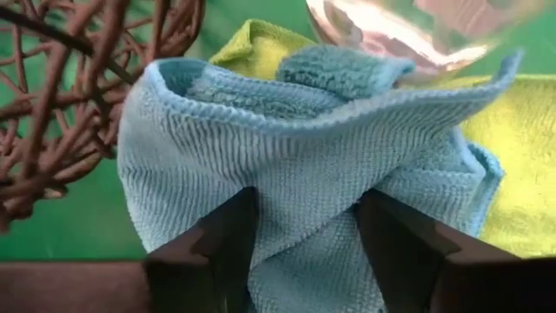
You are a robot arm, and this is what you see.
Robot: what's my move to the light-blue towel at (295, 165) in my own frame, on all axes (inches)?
Left: 0.2 inches, up: 0.8 inches, back: 0.4 inches.
